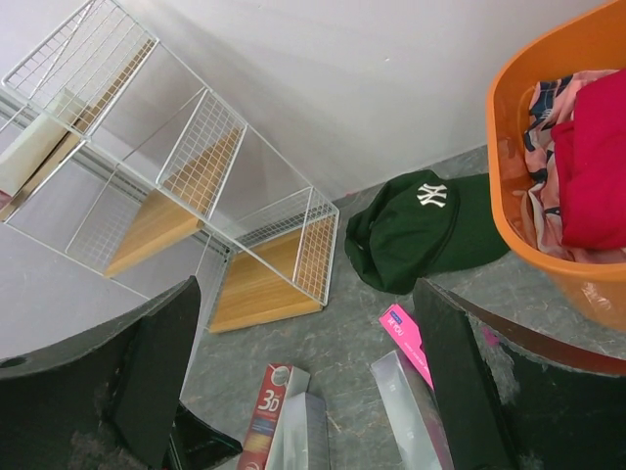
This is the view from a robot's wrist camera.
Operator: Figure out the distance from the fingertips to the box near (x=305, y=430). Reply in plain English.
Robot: approx 15.0 inches
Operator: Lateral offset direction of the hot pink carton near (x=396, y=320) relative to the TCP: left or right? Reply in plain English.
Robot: That's right.
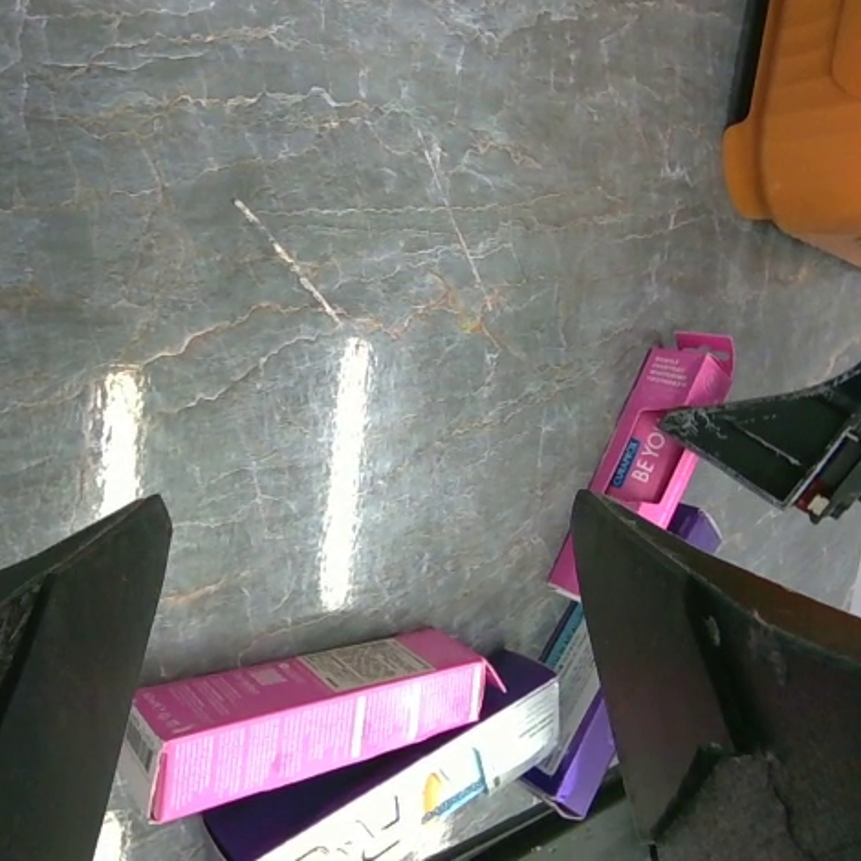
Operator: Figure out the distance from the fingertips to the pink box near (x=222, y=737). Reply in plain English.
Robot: approx 6.0 inches
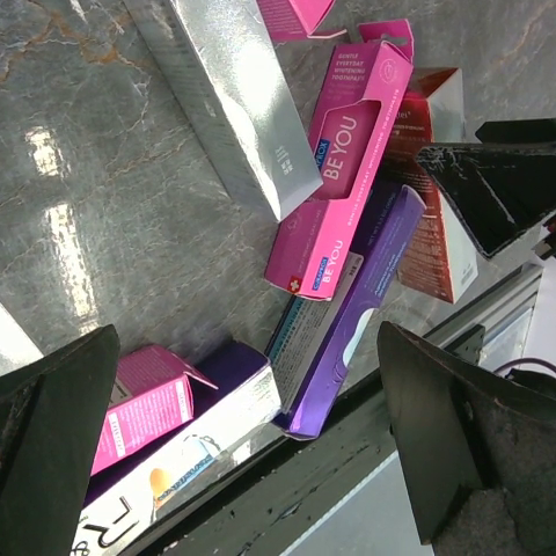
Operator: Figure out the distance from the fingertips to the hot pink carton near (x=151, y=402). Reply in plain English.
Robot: approx 4.2 inches
